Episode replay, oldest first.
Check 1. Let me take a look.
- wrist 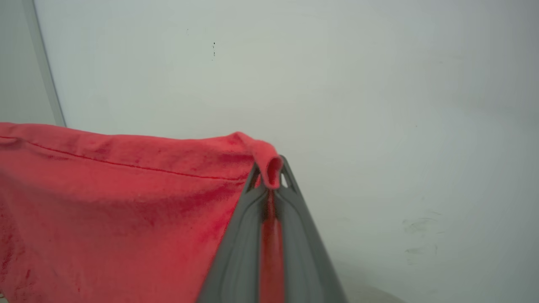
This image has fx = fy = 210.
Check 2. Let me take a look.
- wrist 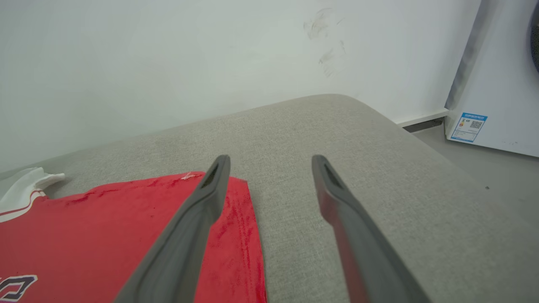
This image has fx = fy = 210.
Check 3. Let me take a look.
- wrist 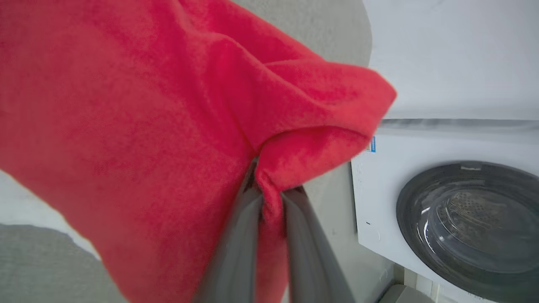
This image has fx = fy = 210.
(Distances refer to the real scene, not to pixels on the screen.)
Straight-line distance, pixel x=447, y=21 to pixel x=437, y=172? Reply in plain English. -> Estimated: 41.8 cm.
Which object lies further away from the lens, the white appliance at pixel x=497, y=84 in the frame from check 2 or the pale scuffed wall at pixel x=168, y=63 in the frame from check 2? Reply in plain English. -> The white appliance, I'd say.
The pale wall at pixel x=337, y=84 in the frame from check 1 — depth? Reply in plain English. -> The camera is 51.7 cm from the pale wall at pixel x=337, y=84 in the frame from check 1.
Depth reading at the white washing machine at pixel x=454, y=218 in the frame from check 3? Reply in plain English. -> Maybe 64.2 cm.
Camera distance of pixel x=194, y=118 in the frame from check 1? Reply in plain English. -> Pixel x=194, y=118 in the frame from check 1 sits about 66.6 cm away.
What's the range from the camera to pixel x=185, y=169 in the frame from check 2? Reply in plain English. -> Around 29.2 cm.
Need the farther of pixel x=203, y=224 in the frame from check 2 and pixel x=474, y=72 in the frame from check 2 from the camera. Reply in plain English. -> Pixel x=474, y=72 in the frame from check 2 is further away.
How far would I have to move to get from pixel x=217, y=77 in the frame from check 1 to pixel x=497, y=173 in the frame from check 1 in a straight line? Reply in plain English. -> I'd say 76.4 cm.
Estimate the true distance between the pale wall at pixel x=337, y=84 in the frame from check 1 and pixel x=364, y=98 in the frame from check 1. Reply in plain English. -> roughly 7.5 cm
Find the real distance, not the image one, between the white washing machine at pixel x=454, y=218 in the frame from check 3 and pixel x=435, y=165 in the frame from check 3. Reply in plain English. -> I get 19.2 cm.
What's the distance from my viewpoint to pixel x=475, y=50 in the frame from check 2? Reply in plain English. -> Its depth is about 64.6 cm.
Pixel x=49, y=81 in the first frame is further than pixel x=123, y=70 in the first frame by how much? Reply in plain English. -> By about 10.5 cm.
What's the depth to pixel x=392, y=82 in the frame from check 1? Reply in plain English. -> Depth: 48.2 cm.
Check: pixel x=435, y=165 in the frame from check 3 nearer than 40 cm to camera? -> no
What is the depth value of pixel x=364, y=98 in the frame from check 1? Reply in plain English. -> Depth: 50.9 cm.
